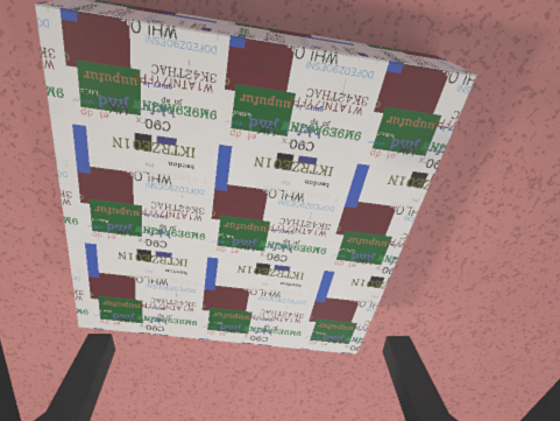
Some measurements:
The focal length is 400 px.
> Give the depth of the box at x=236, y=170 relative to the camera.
Around 23.2 cm.
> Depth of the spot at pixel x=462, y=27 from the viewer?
Roughly 25.1 cm from the viewpoint.
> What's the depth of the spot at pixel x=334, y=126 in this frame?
It's roughly 22.2 cm from the lens.
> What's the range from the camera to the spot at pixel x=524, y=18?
I'd estimate 25.0 cm.
